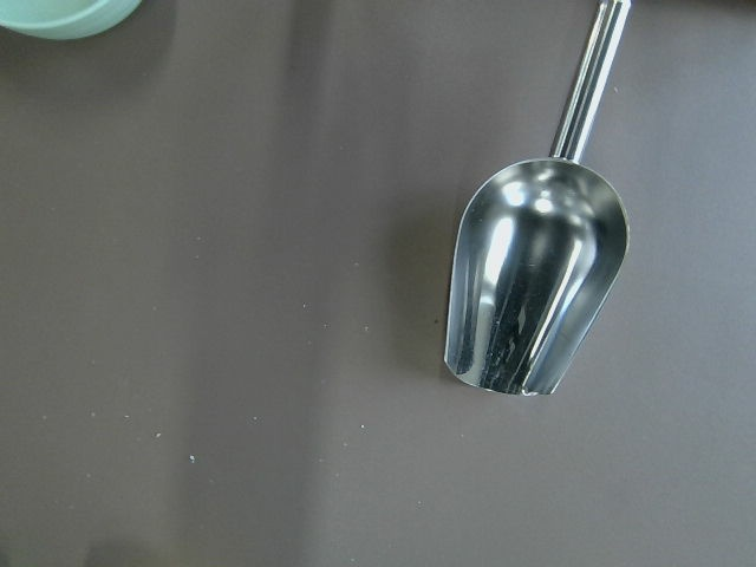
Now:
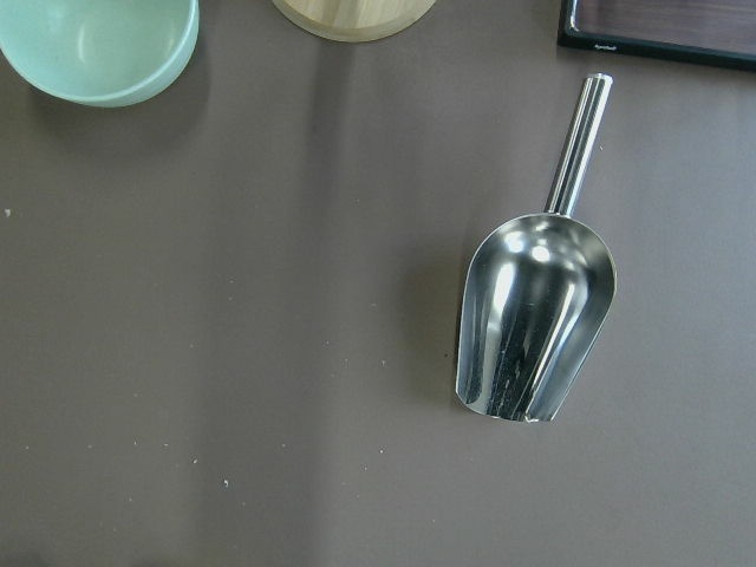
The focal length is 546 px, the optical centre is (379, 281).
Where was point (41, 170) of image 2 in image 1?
out of view
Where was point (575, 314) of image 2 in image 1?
[581, 276]
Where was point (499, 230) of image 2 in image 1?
[496, 179]
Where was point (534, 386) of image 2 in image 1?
[533, 356]
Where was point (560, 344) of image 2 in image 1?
[563, 309]
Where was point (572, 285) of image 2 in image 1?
[578, 242]
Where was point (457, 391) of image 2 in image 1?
[446, 360]
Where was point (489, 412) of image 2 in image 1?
[482, 385]
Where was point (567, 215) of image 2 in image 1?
[575, 160]
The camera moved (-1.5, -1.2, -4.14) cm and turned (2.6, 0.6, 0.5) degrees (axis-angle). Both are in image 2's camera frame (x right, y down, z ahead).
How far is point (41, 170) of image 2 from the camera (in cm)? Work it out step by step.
Same point in image 1: out of view, so can't triangulate
Depth by eye ~ 40.5 cm
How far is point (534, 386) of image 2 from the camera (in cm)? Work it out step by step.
Same point in image 1: (533, 356)
Lens distortion: small
With the camera's turn undone = (533, 356) rotated by (-2.6, -0.6, -0.5) degrees = (529, 380)
Parallax in y = 380 - 386 = -6 px, too small to triangulate
Depth by eye ~ 37.2 cm
